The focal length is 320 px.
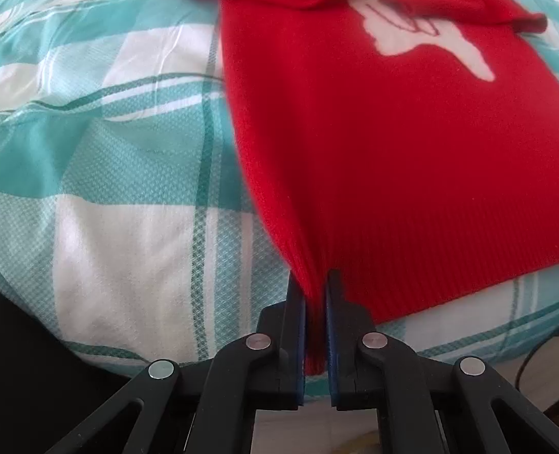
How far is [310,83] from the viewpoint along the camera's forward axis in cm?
17.5

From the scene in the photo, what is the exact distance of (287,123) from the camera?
15.8 cm

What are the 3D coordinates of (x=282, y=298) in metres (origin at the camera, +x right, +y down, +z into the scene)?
(0.001, 0.032, 0.138)

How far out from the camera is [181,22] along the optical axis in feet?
0.704

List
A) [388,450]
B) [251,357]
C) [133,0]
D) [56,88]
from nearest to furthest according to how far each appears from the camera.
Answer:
[388,450]
[251,357]
[56,88]
[133,0]

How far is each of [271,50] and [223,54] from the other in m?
0.033

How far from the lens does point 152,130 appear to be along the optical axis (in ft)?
0.543

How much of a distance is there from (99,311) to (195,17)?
0.763ft

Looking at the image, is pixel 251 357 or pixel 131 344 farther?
pixel 131 344

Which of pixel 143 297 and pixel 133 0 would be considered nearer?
pixel 143 297

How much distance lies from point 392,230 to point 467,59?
0.618ft

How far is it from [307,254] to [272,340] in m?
0.048

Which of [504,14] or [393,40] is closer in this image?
[393,40]

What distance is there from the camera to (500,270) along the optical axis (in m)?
0.143

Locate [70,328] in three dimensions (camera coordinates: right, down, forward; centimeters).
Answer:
(-10.6, 5.3, 12.8)

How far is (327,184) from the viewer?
0.147 metres

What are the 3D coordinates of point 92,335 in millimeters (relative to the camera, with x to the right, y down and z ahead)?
(-92, 54, 130)

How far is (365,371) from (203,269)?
8.9 centimetres

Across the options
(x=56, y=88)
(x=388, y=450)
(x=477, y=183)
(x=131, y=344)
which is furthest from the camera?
(x=56, y=88)

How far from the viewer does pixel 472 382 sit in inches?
2.23

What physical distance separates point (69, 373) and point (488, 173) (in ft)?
0.855

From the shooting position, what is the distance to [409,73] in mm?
189

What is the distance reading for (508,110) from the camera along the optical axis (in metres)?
0.183
